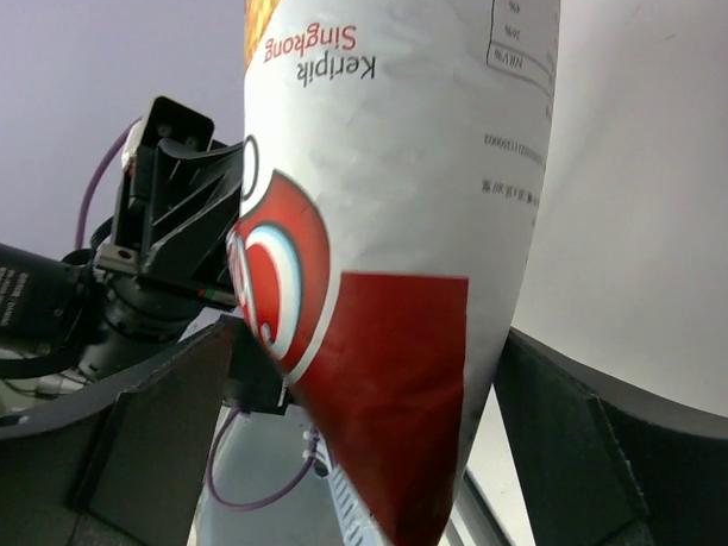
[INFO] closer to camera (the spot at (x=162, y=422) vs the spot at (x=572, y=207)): the spot at (x=162, y=422)
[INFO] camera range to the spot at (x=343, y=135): 4 in
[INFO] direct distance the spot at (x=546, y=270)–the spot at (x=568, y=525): 9 in
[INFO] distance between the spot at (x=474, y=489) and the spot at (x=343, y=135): 11 in
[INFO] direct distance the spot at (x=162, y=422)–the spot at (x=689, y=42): 13 in
